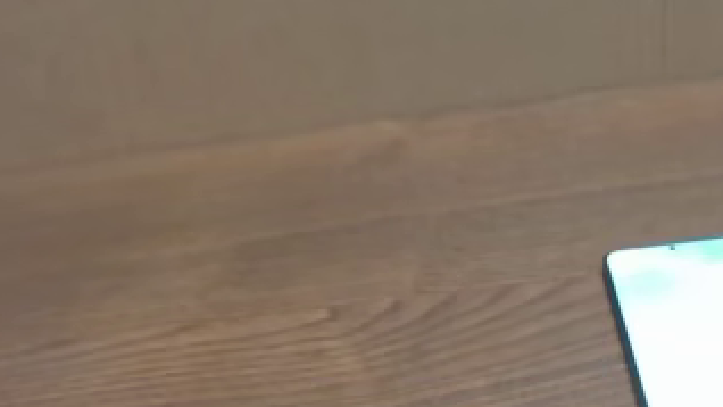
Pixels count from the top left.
Q: Depth estimate for the spot at pixel (310, 308), please. I need it in inches.
A: 16.3
Q: Can you tell me which is farther away, the spot at pixel (621, 1) or the spot at pixel (680, 310)?
A: spot at pixel (621, 1)
Q: Check: the spot at pixel (653, 280) nearer than 8 inches to camera?
A: No
Q: From the camera, how far is the spot at pixel (585, 210) (inches)?
A: 17.3
